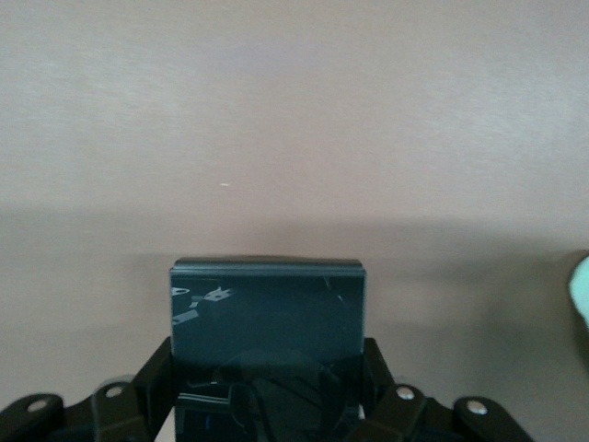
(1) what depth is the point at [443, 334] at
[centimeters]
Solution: 19.0 cm
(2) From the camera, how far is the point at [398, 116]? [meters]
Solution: 0.172 m
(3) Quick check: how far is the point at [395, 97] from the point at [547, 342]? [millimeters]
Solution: 157 mm
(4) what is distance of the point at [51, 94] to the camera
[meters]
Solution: 0.160 m
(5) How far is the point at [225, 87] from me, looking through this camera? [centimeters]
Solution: 16.4 cm
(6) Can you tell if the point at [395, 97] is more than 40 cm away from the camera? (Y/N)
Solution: N
